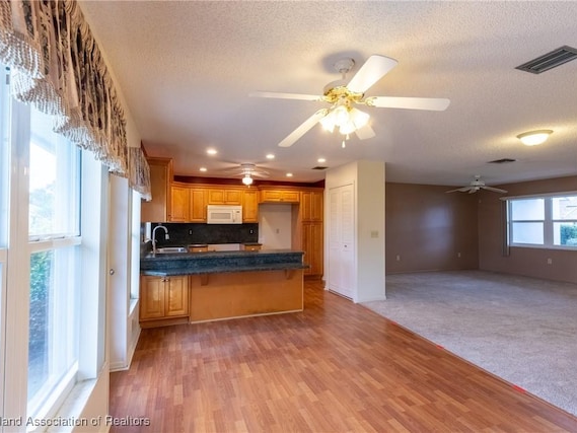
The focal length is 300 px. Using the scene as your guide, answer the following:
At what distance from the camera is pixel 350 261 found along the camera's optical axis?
17.3 feet

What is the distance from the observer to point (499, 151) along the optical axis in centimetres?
443

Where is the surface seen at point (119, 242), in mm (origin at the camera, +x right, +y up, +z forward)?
(-1570, -244, 2777)

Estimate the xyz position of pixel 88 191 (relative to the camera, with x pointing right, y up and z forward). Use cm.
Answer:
(-124, 16, 187)

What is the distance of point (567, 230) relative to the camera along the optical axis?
22.6 ft

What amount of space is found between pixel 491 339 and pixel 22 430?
4026 millimetres

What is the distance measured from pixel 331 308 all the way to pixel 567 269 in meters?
6.03

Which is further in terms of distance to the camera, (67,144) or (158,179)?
(158,179)

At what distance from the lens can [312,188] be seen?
23.6 feet

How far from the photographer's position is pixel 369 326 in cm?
389

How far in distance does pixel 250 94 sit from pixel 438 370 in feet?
9.14

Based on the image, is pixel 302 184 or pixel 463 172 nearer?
pixel 463 172

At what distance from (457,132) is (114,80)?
352 cm

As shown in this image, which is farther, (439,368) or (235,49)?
(439,368)

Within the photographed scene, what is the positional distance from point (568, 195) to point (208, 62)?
27.3 ft

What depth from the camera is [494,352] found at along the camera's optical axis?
3.03 metres

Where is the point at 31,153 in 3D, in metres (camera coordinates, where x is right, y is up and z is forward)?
(-1.09, 0.27, 1.28)

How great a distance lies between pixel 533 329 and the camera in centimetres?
370

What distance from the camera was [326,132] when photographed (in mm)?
3550

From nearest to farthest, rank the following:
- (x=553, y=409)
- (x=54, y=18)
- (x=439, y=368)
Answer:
1. (x=54, y=18)
2. (x=553, y=409)
3. (x=439, y=368)

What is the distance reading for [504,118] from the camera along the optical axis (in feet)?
9.90

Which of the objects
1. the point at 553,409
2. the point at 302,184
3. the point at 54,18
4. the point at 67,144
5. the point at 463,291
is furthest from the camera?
the point at 302,184

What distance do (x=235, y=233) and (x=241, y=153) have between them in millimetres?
3102
